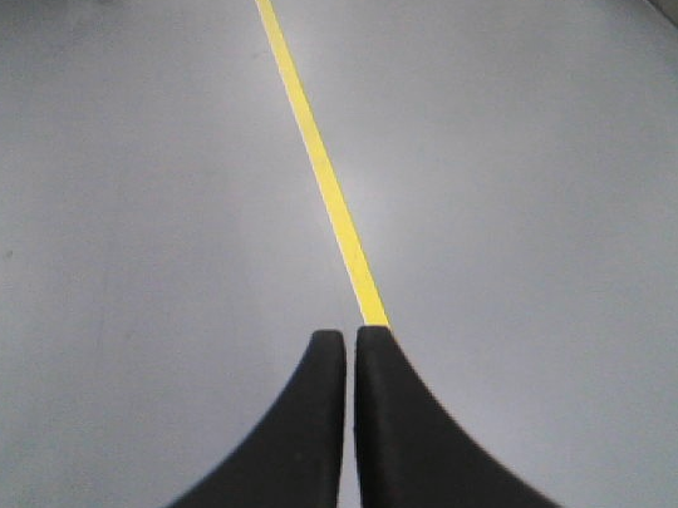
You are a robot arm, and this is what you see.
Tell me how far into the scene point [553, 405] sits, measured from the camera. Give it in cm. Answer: ~131.2 cm
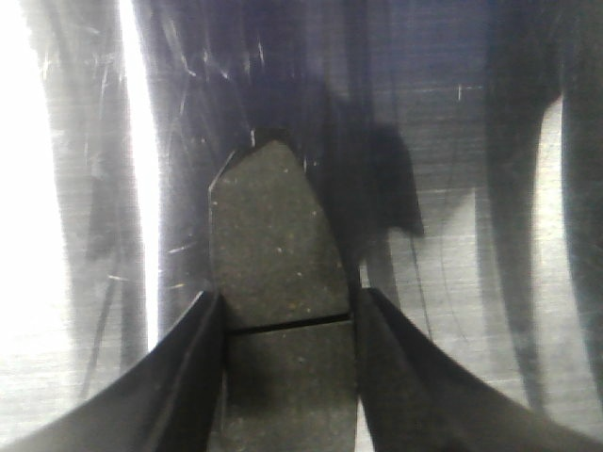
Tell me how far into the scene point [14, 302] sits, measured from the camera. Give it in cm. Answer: ~13.3 cm
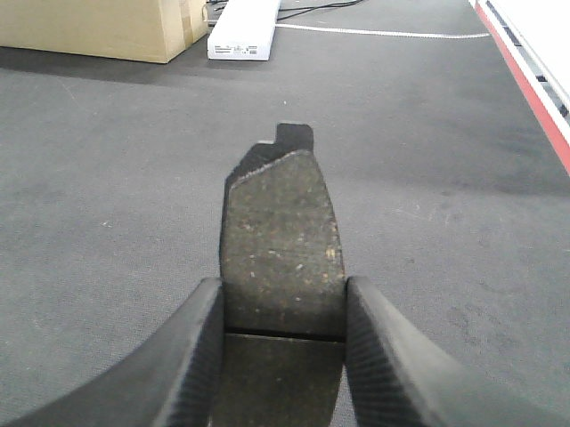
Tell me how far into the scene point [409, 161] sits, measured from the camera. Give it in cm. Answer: ~67.5 cm
